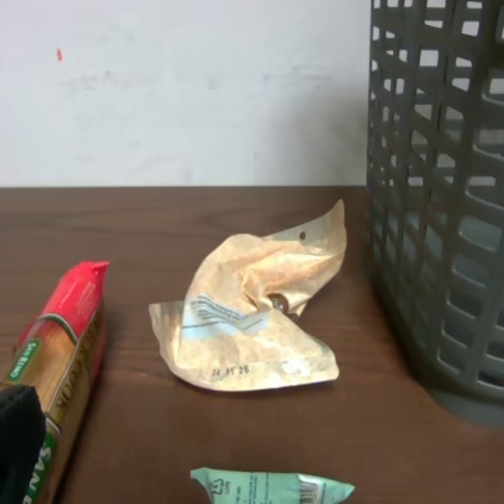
L/R offset to the beige packet at (235, 347) (millimetres): 13 left
